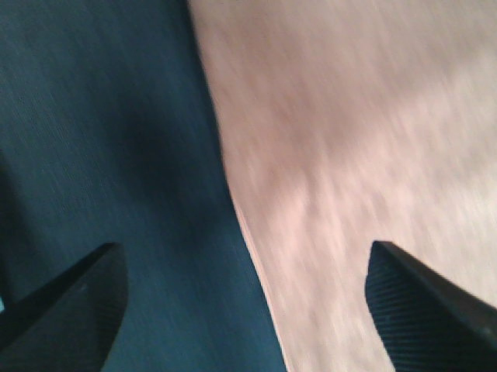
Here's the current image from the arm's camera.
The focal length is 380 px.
- What forward advance puts the fingertips level with the grey cloth at [109, 146] (m)? Return JSON.
- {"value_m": 0.115}
- Am I to the right of the grey cloth at [109, 146], meaning I should slide left? Return JSON.
- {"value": true}
